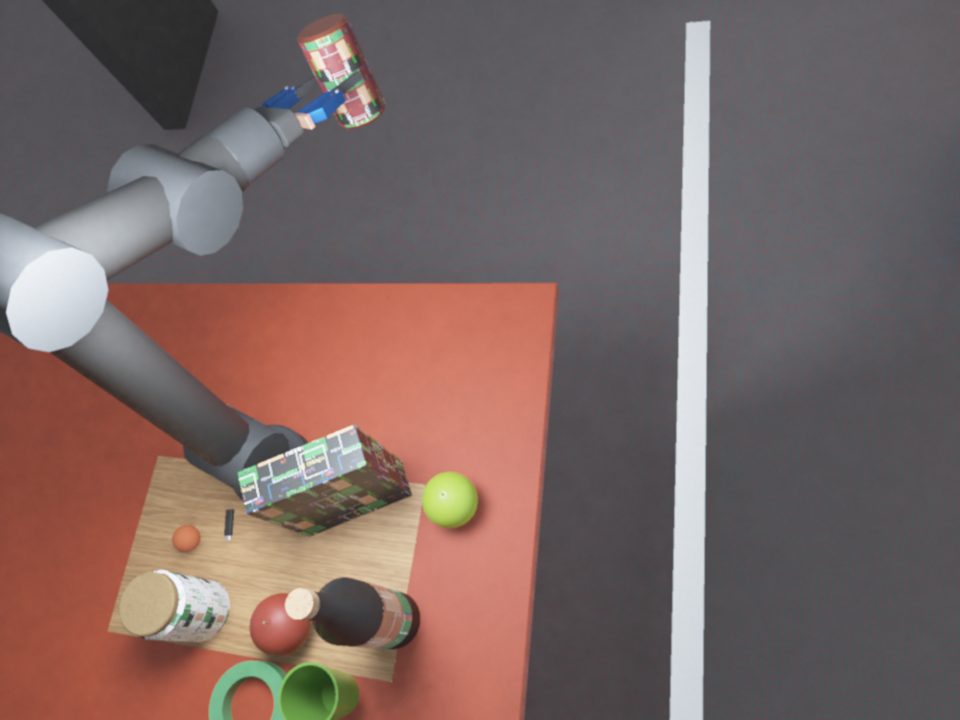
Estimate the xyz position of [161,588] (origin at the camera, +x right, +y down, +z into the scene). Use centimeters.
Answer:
(-41.2, 29.6, 101.2)

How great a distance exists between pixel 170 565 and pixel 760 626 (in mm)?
1276

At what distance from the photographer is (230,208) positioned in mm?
872

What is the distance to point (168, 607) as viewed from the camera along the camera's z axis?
1.000m

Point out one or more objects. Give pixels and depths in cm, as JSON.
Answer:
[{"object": "cup", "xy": [317, 693], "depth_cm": 104.3}, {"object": "can", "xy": [338, 64], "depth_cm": 93.9}]

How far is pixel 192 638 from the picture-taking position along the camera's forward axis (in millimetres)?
1075

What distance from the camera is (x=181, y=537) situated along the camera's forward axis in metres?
1.144

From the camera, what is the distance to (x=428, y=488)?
41.83 inches

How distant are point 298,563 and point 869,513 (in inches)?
52.49

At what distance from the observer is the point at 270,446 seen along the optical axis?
3.466ft

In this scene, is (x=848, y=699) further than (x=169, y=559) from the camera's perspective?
Yes

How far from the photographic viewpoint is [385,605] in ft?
3.073

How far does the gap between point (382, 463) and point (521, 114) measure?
166.5 centimetres

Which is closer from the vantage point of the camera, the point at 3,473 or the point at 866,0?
the point at 3,473

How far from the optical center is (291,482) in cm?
97.2

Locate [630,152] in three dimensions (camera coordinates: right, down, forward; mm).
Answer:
(439, -605, 2280)

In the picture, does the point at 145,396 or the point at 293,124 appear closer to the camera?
the point at 145,396

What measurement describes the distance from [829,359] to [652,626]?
785 millimetres
